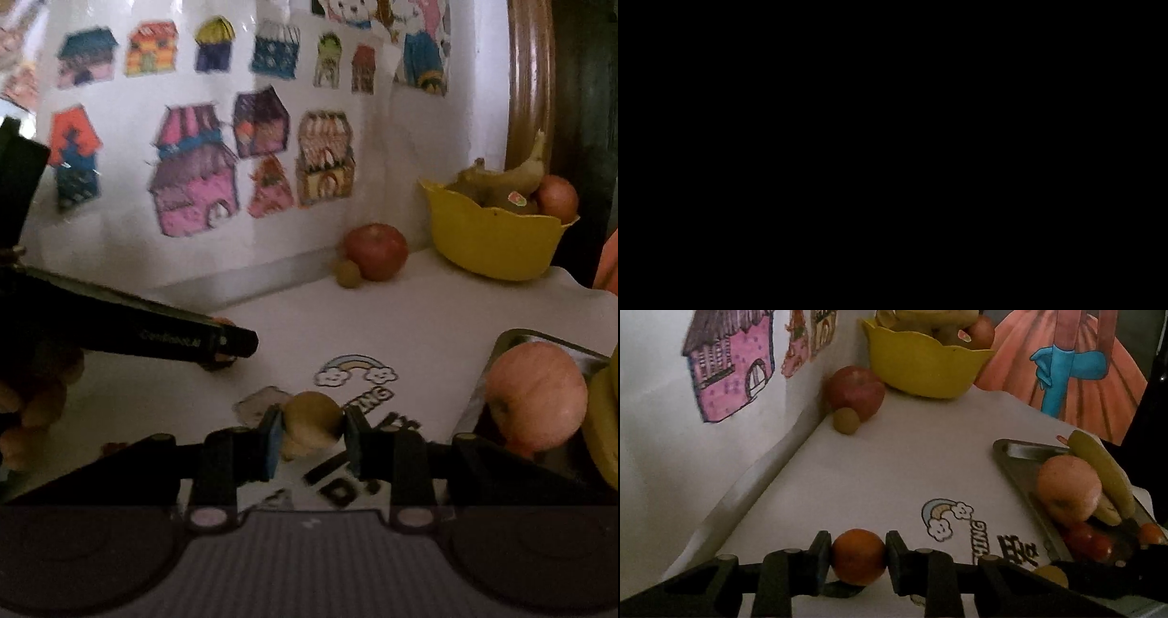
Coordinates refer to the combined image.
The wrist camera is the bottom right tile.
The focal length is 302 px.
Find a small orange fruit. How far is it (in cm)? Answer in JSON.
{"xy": [858, 561], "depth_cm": 13.6}
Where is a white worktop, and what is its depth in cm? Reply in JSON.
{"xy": [895, 462], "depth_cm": 29.8}
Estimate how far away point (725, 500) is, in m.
0.193
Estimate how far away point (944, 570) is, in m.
0.088
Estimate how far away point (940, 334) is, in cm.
39.3
